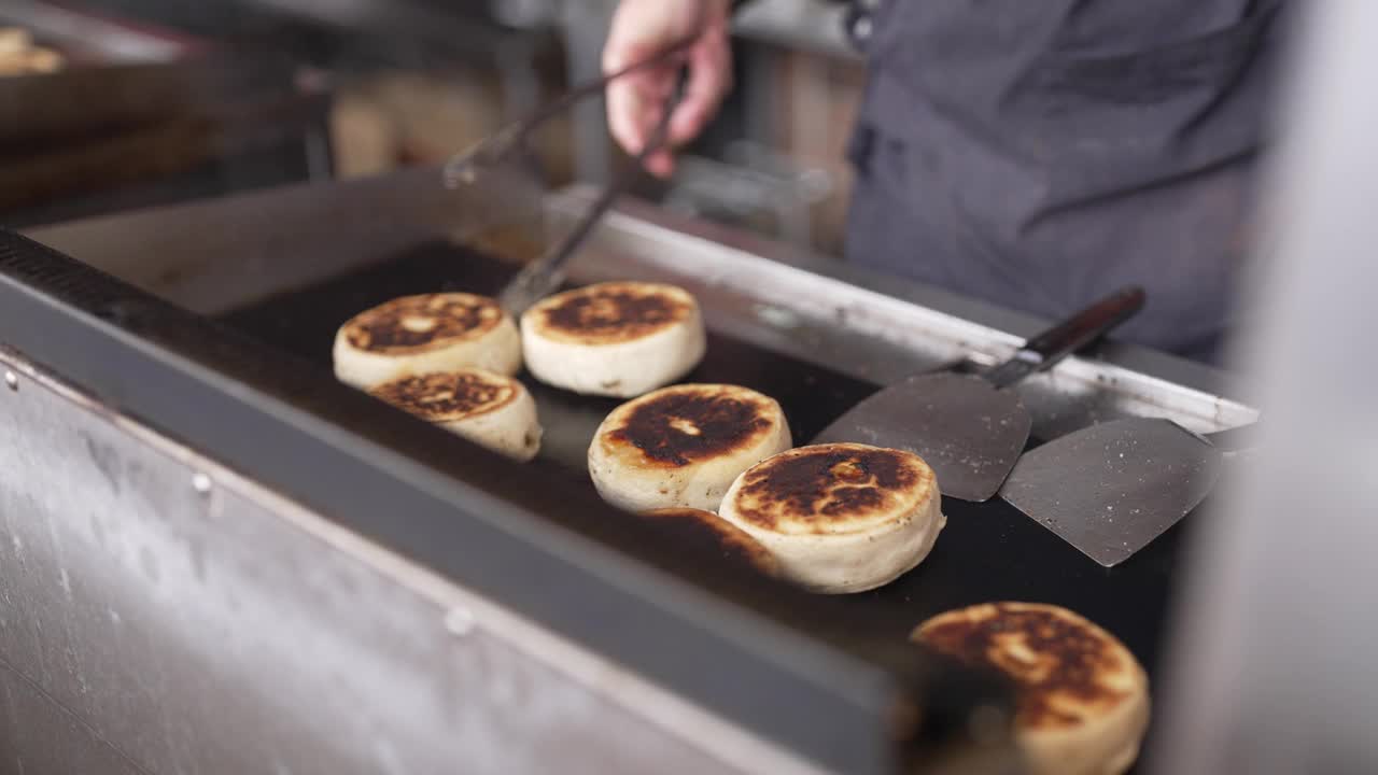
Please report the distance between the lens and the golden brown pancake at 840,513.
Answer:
Approximately 77cm.
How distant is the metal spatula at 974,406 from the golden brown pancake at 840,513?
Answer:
Around 13cm.
